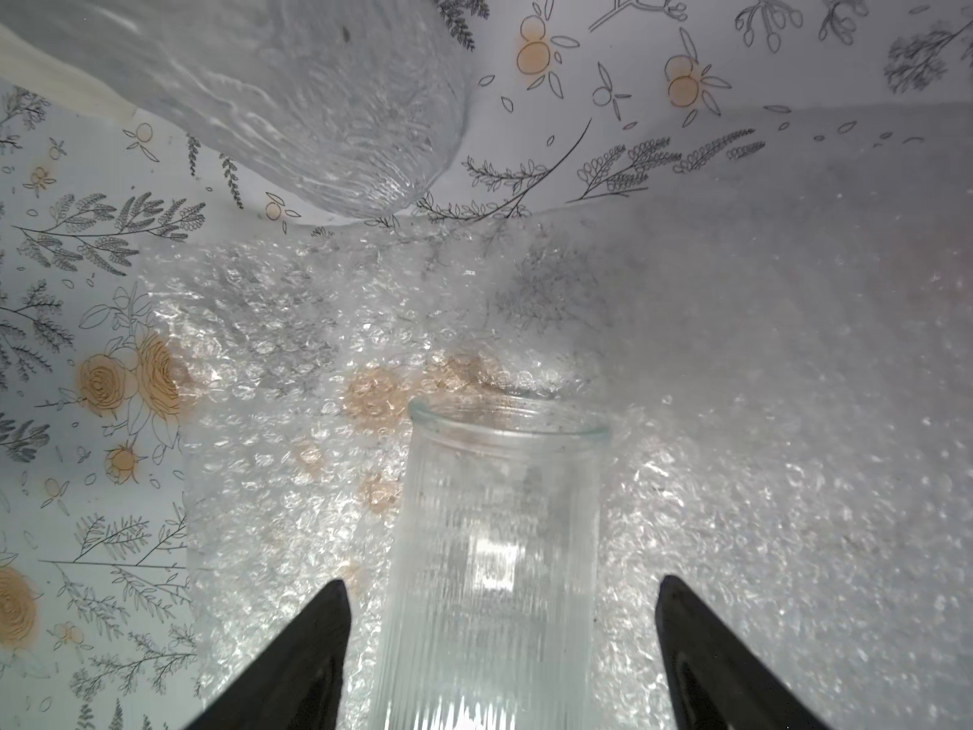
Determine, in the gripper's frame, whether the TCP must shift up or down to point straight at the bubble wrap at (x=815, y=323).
Up.
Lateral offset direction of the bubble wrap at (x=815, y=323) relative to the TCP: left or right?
right
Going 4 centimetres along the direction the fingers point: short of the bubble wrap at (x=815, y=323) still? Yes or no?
Yes.
